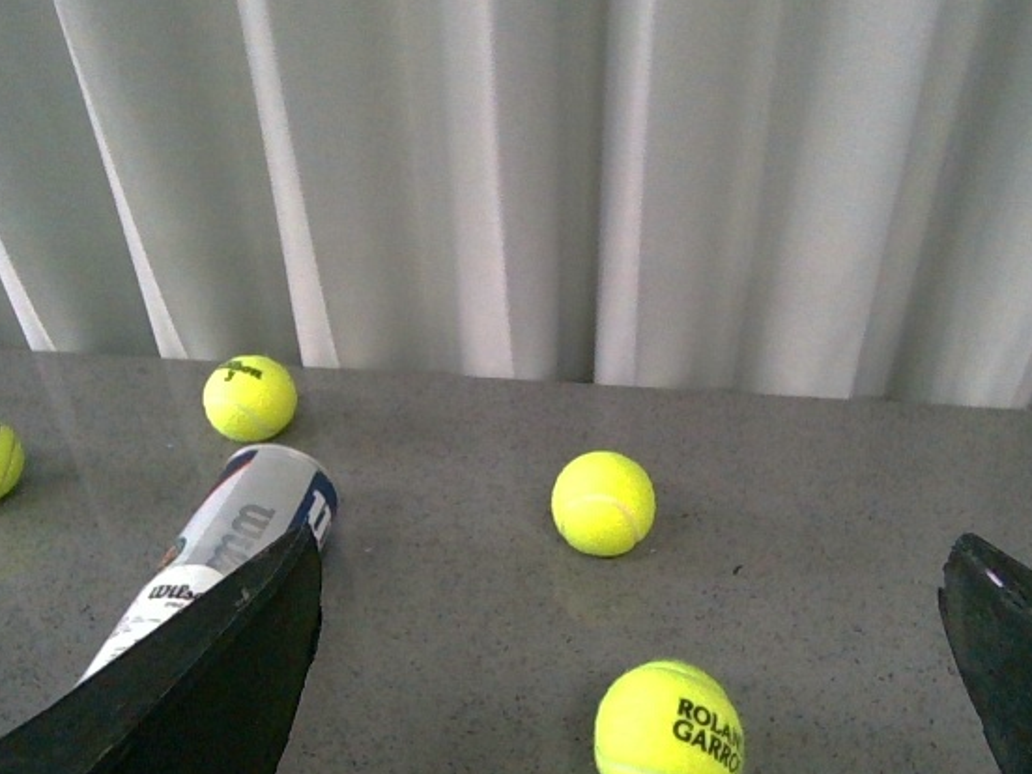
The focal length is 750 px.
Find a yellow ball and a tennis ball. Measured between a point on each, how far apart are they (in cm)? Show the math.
Yellow ball: pixel (251, 397), depth ≈ 57.3 cm
Tennis ball: pixel (666, 724), depth ≈ 31.1 cm
Gap across the image ≈ 31.2 cm
Depth gap = 57.3 - 31.1 = 26.2 cm
Straight-line distance = √(gap across the image² + depth gap²) = √(31.2² + 26.2²) = 40.7 cm
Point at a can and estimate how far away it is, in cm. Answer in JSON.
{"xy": [272, 490], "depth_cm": 44.2}
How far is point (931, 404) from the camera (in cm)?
66.6
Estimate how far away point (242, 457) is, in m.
0.47
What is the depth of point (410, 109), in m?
0.60
